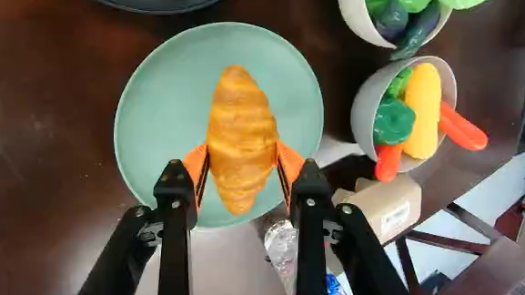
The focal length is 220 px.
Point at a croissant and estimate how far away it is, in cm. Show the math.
Location: (243, 135)
Endpoints: (242, 67), (242, 213)
Size in pixels = 213 − 67 = 146 px
Physical size ≈ 12.1 cm
Depth = focal length × physical size / size in pixels = 220 × 12.1 / 146 = 18.2 cm
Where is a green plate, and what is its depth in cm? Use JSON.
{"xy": [166, 98], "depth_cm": 24.2}
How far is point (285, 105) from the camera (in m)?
0.296
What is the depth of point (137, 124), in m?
0.235
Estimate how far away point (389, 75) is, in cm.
27.4
